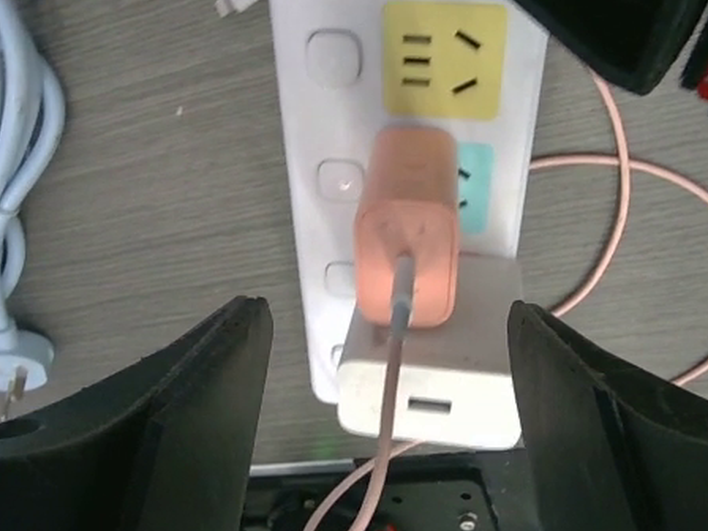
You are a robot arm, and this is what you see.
From the camera's view, which way should the white plug at (424,365) not be slid if it is meant to get closer to the power strip at (308,60) sideways: left or right? -> Right
Suppose the wrist-camera picture is spun 180 degrees. Of the white plug at (424,365) or the power strip at (308,60), which ends up closer to the image's bottom? -> The power strip
A person facing toward the camera: which side of the white plug at (424,365) is the power strip at (308,60) on for them, right or left? -> Right
